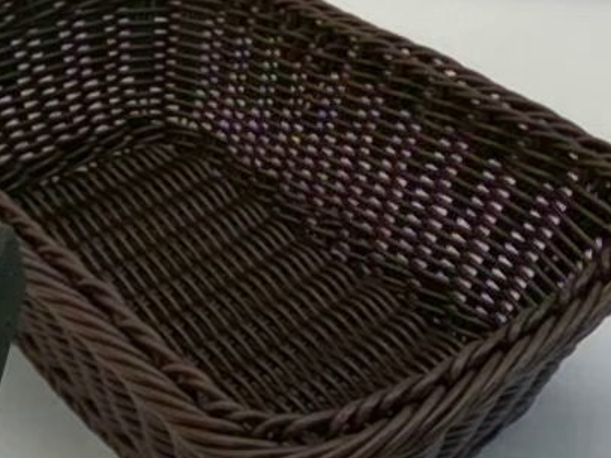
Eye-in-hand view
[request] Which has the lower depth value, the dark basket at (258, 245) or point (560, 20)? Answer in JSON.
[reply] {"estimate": "dark basket at (258, 245)"}
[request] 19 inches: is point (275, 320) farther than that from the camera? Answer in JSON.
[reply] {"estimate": false}
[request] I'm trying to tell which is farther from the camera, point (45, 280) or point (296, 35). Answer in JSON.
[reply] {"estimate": "point (296, 35)"}
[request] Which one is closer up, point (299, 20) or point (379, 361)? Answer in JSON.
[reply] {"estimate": "point (379, 361)"}
